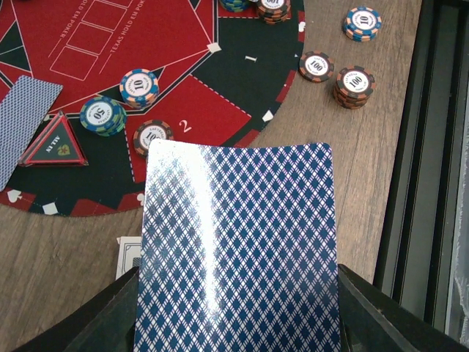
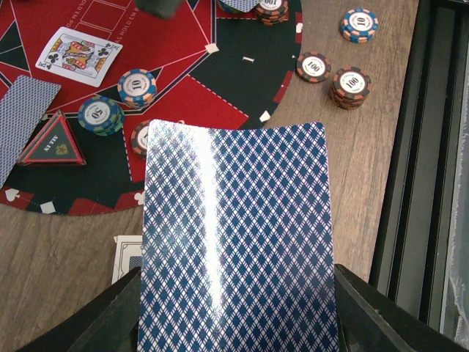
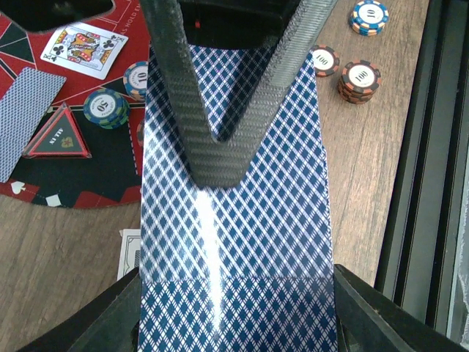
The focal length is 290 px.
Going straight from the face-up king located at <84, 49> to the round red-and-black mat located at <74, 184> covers 0.162 m.
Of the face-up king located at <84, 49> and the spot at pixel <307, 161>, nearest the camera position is the spot at pixel <307, 161>.
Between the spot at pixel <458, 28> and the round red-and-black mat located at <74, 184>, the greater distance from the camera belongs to the spot at pixel <458, 28>.
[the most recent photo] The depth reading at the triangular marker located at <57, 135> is 0.294 m.
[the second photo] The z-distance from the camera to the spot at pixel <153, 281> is 0.080 m.
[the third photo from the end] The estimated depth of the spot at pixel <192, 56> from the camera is 0.329 m.
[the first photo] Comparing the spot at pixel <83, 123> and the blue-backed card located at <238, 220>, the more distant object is the spot at pixel <83, 123>.
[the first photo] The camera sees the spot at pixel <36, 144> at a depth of 0.293 m.
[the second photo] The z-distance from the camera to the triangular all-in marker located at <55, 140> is 0.297 m.
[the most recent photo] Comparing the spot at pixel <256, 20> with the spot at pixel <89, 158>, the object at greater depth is the spot at pixel <89, 158>.
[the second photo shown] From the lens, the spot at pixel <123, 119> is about 0.308 m away.
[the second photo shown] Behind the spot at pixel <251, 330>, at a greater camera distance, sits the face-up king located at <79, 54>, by 0.251 m.
